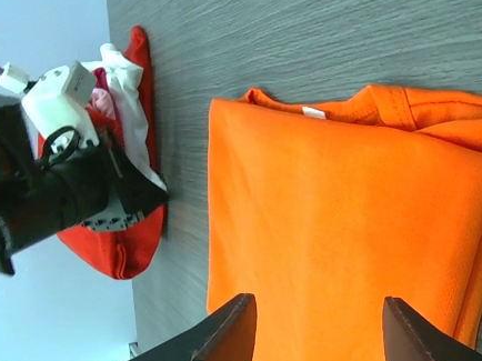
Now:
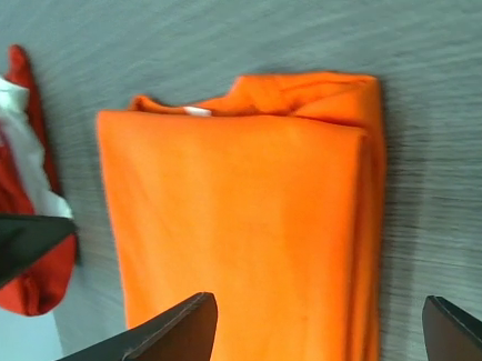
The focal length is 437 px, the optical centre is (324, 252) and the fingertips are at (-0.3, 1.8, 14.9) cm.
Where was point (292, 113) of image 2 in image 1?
[417, 129]
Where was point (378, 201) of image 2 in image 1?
out of view
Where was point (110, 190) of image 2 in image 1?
[211, 175]
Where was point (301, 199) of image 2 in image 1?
[414, 217]
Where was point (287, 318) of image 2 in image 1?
[378, 330]
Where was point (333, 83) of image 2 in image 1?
[469, 105]
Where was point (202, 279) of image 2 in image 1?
[294, 277]
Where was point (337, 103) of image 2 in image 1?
[470, 126]
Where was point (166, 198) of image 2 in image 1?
[267, 191]
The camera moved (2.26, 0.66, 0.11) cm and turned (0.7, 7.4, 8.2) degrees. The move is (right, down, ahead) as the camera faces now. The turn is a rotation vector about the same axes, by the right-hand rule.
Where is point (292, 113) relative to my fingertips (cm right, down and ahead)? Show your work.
Same point in image 1: (417, 129)
Lens distortion: small
Corrected for the turn = (417, 129) rotated by (-0.7, -7.4, -8.2) degrees = (342, 129)
Parallax in x = 342 - 292 = 50 px
Pixels from centre = 342 - 324 = 18 px
Depth = (focal length * move right - pixels from centre * move ahead) / parallax = (437 * 2.26 - 18 * 0.11) / 50 = (987.62 - 1.98) / 50 = 985.64 / 50 = 19.7 cm
Right of the camera = (x - centre x) * depth / focal length = (292 - 324) * 19.7 / 437 = -1.4 cm
Down from the camera = (y - centre y) * depth / focal length = (113 - 252) * 19.7 / 437 = -6.3 cm
Offset = (right, down, depth) - fingertips = (-1.4, -6.3, 19.7) - (-0.3, 1.8, 14.9) = (-1.1, -8.1, 4.8) cm
Would the fingertips close on that exact spot? no
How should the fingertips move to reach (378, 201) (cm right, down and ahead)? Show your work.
Same point in image 1: out of view, so can't triangulate
Estimated depth: about 17.7 cm
Right of the camera = (x - centre x) * depth / focal length = (378 - 324) * 17.7 / 437 = 2.2 cm
Down from the camera = (y - centre y) * depth / focal length = (201 - 252) * 17.7 / 437 = -2.1 cm
Offset = (right, down, depth) - fingertips = (2.2, -2.1, 17.7) - (-0.3, 1.8, 14.9) = (2.5, -3.9, 2.8) cm
Would the fingertips close on that exact spot? no
